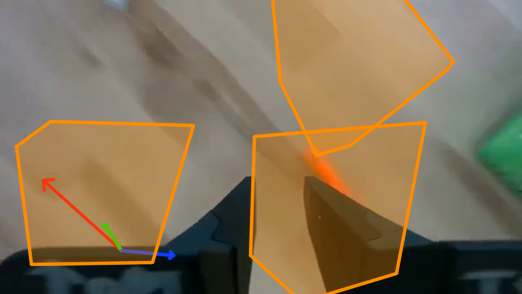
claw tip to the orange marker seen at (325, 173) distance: 0.07 meters
